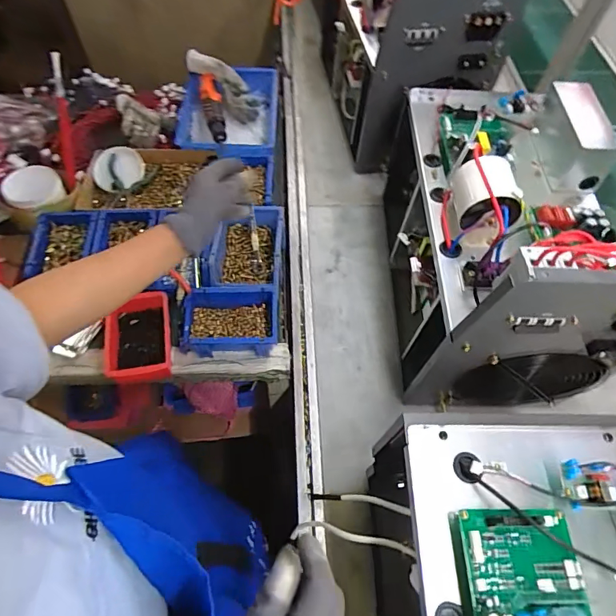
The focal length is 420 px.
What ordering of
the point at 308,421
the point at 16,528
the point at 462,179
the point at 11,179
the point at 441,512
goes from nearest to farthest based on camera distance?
the point at 16,528, the point at 441,512, the point at 462,179, the point at 308,421, the point at 11,179

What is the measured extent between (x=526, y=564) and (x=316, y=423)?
1.229 feet

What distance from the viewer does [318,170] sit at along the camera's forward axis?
996 millimetres

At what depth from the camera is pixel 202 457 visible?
102.7cm

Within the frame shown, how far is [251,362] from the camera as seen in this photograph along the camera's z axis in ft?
2.350

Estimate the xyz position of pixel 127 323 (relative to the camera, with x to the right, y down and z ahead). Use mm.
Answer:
(-314, 27, 732)

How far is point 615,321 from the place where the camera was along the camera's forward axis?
45.7cm

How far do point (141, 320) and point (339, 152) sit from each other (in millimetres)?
610

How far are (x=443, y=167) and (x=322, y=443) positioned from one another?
0.474 meters

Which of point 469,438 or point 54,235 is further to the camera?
point 54,235

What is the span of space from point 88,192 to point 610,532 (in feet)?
3.221

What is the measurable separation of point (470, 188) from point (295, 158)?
1.849 feet

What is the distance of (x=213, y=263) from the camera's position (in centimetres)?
73.9

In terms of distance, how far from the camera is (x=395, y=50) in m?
0.767

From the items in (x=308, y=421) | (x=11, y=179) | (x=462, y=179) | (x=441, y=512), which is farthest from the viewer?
(x=11, y=179)

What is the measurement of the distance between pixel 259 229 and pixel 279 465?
1.878 ft

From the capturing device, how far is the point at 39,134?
2.998ft

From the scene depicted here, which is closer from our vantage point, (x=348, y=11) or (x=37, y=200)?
(x=37, y=200)

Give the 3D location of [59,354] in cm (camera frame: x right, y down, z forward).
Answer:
(-40.7, 7.5, 68.9)

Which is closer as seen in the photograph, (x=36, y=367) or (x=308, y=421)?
(x=36, y=367)

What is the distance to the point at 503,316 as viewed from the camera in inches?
17.67

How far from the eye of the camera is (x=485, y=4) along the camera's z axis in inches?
27.57

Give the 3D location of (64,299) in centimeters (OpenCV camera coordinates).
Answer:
(-26.5, -1.0, 46.0)
